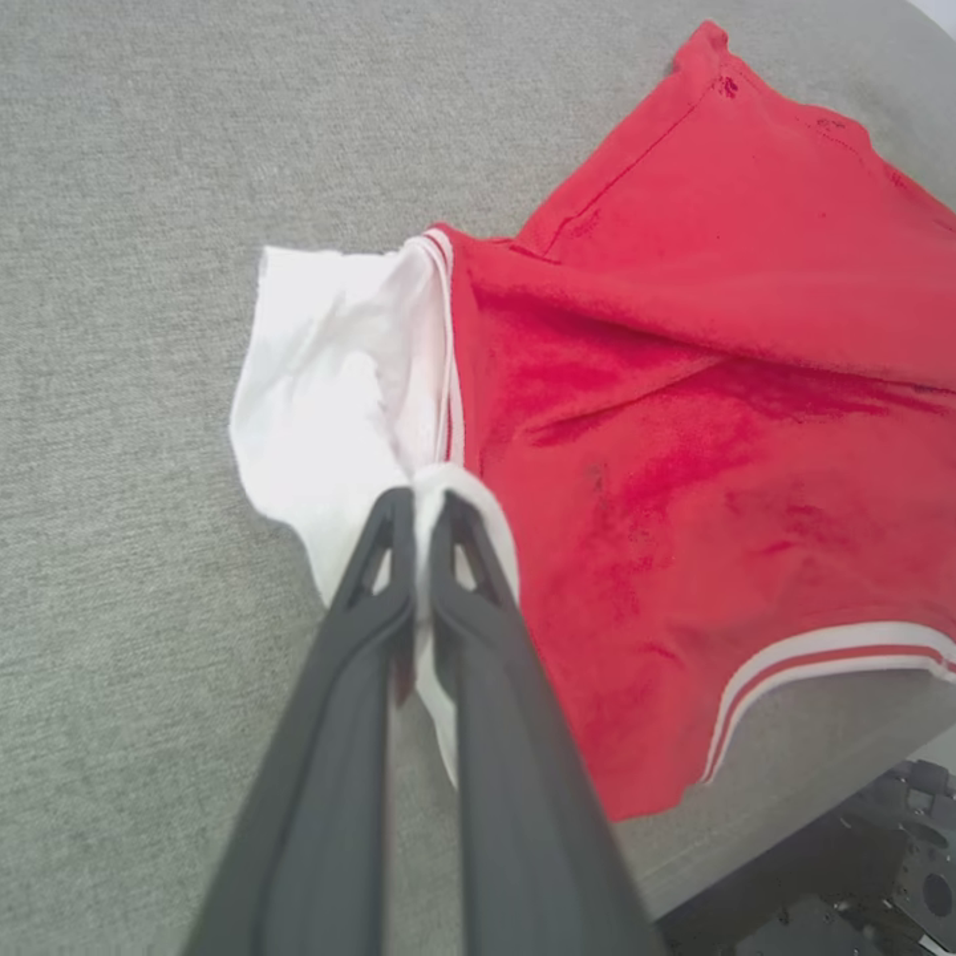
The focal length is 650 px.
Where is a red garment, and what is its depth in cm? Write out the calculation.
Location: (756, 347)
Opposite edges: (559, 187), (935, 672)
Apparent size = √((935 - 559)² + (672 - 187)²) = 614 px
Real size ≈ 23.4 cm
Distance from the camera = focal length · real size / apparent size = 650 · 23.4 / 614 = 24.8 cm
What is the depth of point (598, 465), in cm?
21.9
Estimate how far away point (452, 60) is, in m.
0.28
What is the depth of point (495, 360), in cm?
21.8
